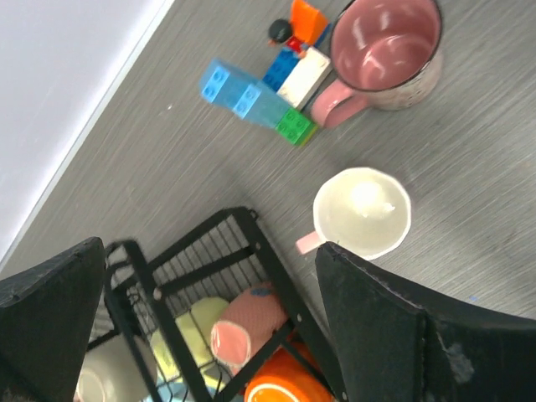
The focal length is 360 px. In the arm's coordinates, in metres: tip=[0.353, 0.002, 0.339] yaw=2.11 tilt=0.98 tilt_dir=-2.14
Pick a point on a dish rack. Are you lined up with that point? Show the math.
Dish rack: at (222, 259)
Where the gripper would land if lowered vertically: (343, 218)
Gap right in the picture ≈ -0.117 m
Gap up in the picture ≈ -0.047 m
Picture right, in the arm's axes = (cos(yaw), sin(yaw)) = (cos(2.11), sin(2.11)) = (-0.513, 0.858)
Picture up, in the arm's axes = (-sin(yaw), cos(yaw)) = (-0.858, -0.513)
Move = gap right · picture right + gap up · picture up = -0.117 · (-0.513, 0.858) + (-0.047) · (-0.858, -0.513) = (0.100, -0.076) m
Target = tip + move = (0.353, 0.002) + (0.100, -0.076) = (0.453, -0.074) m
Distance to move = √(0.100² + (-0.076)²) = 0.126 m
Lined up (within 0.02 m)? 0.126 ≥ 0.02, so no
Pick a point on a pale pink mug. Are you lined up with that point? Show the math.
Pale pink mug: at (384, 52)
Where the gripper would land if lowered vertically: (343, 218)
Gap right in the picture ≈ 0.021 m
Gap up in the picture ≈ 0.176 m
Picture right, in the arm's axes = (cos(yaw), sin(yaw)) = (cos(2.11), sin(2.11)) = (-0.513, 0.858)
Picture up, in the arm's axes = (-sin(yaw), cos(yaw)) = (-0.858, -0.513)
Move = gap right · picture right + gap up · picture up = 0.021 · (-0.513, 0.858) + 0.176 · (-0.858, -0.513) = (-0.162, -0.072) m
Target = tip + move = (0.353, 0.002) + (-0.162, -0.072) = (0.191, -0.070) m
Distance to move = √((-0.162)² + (-0.072)²) = 0.177 m
Lined up (within 0.02 m)? 0.177 ≥ 0.02, so no
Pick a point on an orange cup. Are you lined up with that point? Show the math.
Orange cup: at (284, 383)
Where the gripper would land if lowered vertically: (343, 218)
Gap right in the picture ≈ -0.058 m
Gap up in the picture ≈ -0.174 m
Picture right, in the arm's axes = (cos(yaw), sin(yaw)) = (cos(2.11), sin(2.11)) = (-0.513, 0.858)
Picture up, in the arm's axes = (-sin(yaw), cos(yaw)) = (-0.858, -0.513)
Move = gap right · picture right + gap up · picture up = -0.058 · (-0.513, 0.858) + (-0.174) · (-0.858, -0.513) = (0.179, 0.039) m
Target = tip + move = (0.353, 0.002) + (0.179, 0.039) = (0.532, 0.041) m
Distance to move = √(0.179² + 0.039²) = 0.183 m
Lined up (within 0.02 m)? 0.183 ≥ 0.02, so no
